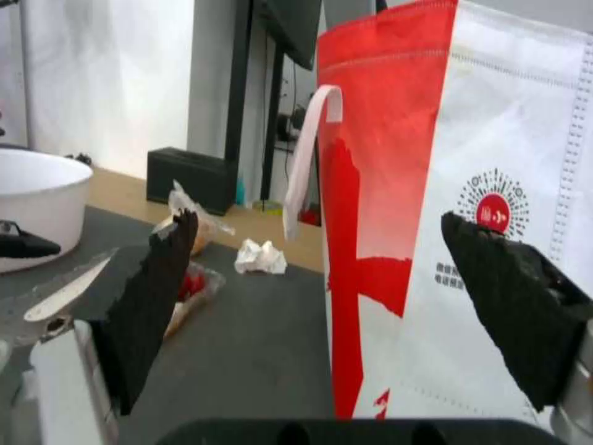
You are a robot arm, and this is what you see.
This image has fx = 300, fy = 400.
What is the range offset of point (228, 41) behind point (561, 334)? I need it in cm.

Something like 94.7 cm.

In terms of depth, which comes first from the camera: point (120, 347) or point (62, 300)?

Closer: point (120, 347)

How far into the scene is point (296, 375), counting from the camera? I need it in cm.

Around 36.1 cm.

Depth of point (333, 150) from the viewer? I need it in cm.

About 27.1 cm from the camera.

